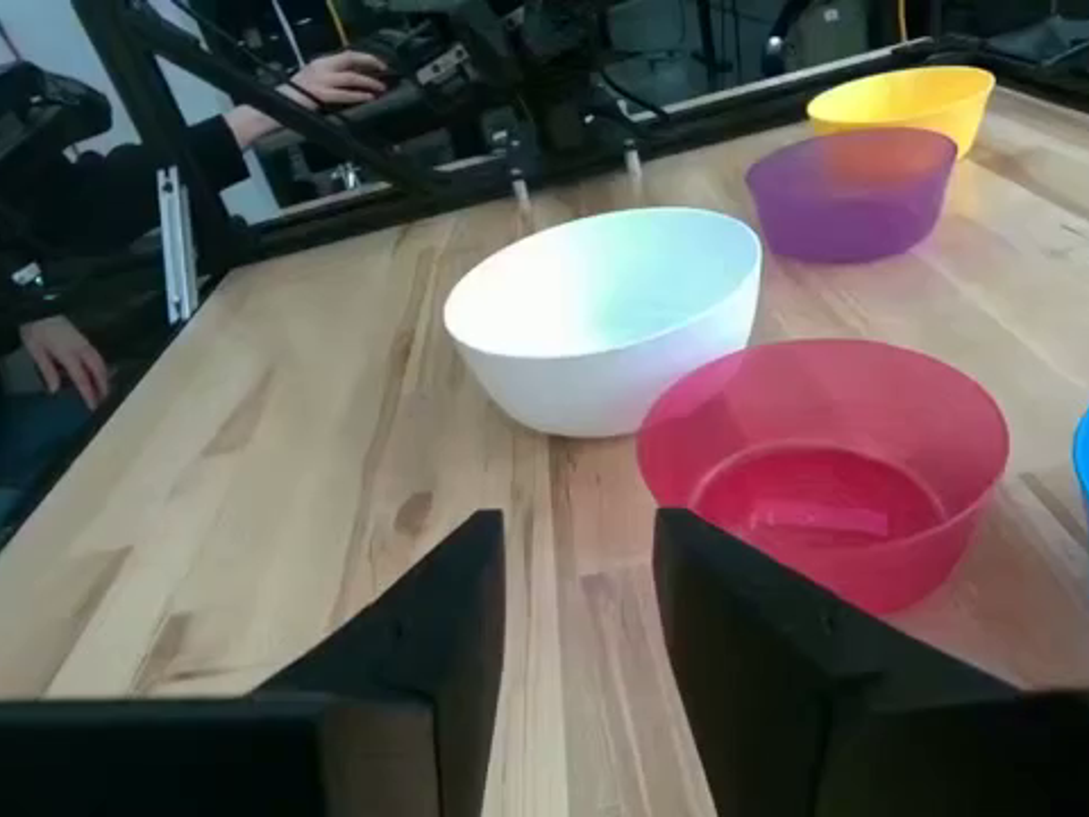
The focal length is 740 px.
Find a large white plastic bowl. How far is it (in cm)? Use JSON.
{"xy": [613, 302], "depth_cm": 42.9}
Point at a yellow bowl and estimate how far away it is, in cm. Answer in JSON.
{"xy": [876, 100], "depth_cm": 54.0}
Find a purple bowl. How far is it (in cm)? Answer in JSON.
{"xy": [847, 189], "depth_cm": 42.8}
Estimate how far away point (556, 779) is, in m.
0.218
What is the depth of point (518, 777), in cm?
22.1
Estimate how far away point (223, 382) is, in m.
0.518
